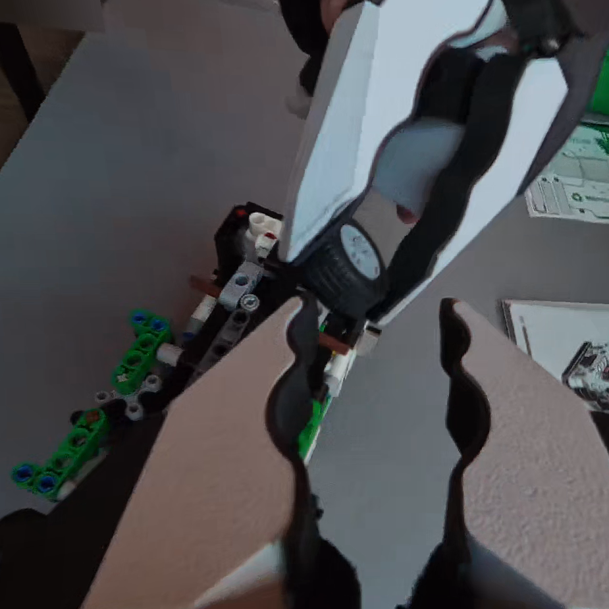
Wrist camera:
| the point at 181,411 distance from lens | 97 mm. |
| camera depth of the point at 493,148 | 167 mm. |
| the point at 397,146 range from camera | 194 mm. |
